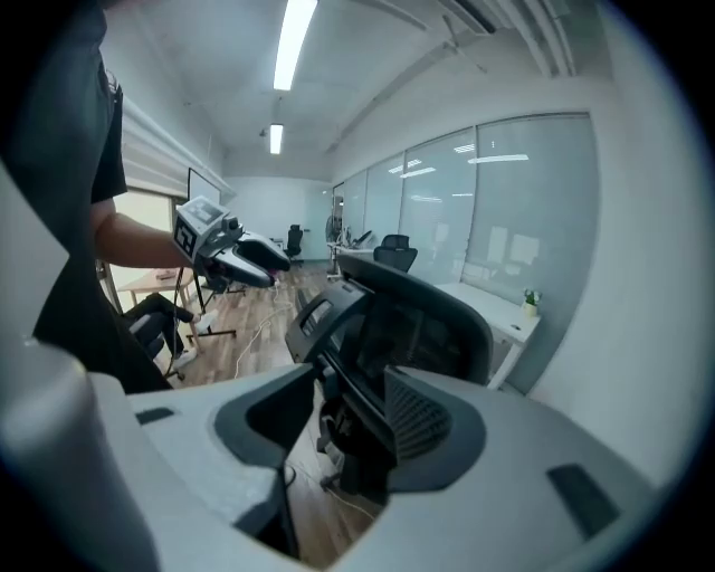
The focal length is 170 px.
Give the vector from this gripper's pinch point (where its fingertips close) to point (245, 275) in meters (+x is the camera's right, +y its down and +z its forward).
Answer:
(-0.143, -0.065, 0.096)

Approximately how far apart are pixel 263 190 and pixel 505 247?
4806mm

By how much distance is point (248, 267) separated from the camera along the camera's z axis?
20.5 cm

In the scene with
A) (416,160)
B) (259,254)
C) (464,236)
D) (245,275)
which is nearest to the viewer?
(245,275)

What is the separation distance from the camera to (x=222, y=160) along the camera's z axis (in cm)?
287.2

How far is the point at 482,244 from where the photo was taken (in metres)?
1.327

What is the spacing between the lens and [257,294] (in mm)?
2543

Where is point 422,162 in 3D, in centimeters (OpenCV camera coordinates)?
(80.1, -148.4, 170.8)

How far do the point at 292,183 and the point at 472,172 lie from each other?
158.69 inches

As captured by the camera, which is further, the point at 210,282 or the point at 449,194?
the point at 449,194

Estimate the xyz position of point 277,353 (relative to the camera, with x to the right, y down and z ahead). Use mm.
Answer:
(-733, 639, 1414)

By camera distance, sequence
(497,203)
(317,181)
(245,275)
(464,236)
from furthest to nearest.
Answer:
(317,181) > (464,236) > (497,203) > (245,275)

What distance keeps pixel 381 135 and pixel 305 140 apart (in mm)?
2089

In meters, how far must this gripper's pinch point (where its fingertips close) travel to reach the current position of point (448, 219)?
1.938

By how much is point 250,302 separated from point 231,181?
3322 millimetres

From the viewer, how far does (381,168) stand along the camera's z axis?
2.404m

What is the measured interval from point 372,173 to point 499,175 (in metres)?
2.130

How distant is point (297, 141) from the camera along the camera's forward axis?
10.297 ft

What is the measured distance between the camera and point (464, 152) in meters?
1.238

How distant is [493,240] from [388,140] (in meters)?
2.131

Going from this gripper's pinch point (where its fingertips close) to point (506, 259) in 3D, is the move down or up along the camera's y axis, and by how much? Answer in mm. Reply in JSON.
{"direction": "up", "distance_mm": 264}

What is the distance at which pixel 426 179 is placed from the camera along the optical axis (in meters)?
1.739

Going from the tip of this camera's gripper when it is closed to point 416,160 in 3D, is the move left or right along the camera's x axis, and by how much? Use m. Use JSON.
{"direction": "right", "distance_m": 0.758}

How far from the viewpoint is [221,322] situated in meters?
1.714

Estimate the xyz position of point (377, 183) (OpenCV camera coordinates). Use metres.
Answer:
(0.342, -1.709, 2.594)

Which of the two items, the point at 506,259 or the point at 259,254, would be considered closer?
the point at 259,254
